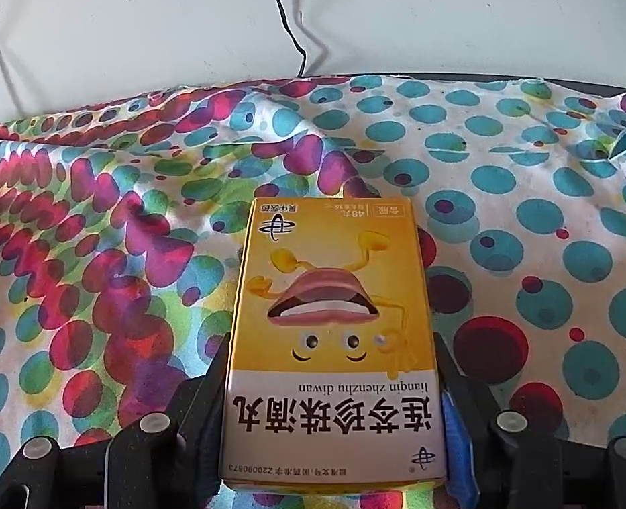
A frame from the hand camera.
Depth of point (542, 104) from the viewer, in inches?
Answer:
Roughly 9.5 in.
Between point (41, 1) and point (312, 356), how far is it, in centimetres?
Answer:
Roughly 43.3 cm.
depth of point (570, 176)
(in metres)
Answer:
Roughly 0.187 m.
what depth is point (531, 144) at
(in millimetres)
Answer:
Roughly 212 mm.
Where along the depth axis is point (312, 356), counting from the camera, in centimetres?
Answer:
Roughly 9.7 cm.
